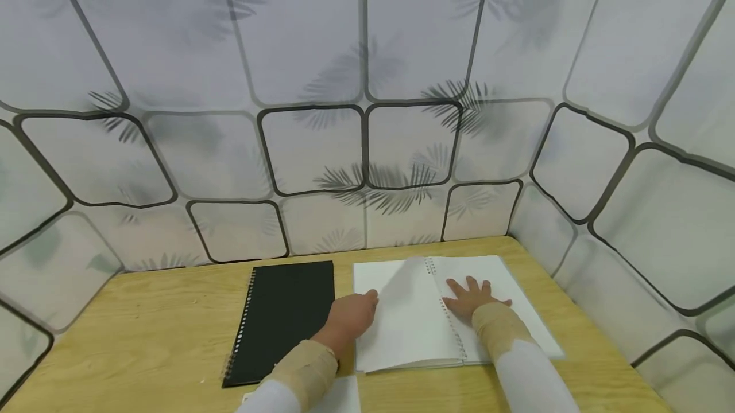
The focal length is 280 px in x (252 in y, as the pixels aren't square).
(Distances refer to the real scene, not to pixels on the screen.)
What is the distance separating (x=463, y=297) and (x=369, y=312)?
20.6 centimetres

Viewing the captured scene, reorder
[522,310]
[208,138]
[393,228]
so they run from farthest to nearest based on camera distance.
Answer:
1. [393,228]
2. [522,310]
3. [208,138]

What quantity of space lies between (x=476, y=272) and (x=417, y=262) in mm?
132

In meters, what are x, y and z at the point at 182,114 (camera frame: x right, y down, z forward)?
(-0.310, -0.171, 0.464)

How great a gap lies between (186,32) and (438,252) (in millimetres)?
662

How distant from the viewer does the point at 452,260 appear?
65.3 centimetres

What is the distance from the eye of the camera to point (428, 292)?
580mm

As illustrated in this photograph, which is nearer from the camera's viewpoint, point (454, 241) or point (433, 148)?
point (433, 148)

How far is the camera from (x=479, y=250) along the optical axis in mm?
695

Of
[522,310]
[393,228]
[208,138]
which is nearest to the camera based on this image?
[208,138]

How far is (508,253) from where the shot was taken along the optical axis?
0.684m

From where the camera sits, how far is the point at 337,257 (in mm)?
675

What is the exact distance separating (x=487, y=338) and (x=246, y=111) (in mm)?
548

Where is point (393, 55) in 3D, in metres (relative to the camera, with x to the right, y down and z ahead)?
(0.045, -0.282, 0.465)

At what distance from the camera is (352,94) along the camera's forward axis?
49.3cm

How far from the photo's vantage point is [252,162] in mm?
523

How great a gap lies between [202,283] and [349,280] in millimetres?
325

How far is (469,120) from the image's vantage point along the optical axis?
1.802 feet

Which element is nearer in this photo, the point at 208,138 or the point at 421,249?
the point at 208,138

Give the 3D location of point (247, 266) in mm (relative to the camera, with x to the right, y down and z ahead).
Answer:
(-282, 158, 651)

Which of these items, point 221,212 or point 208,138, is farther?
point 221,212

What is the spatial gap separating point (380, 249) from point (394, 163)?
0.256 m

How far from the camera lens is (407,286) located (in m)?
0.595
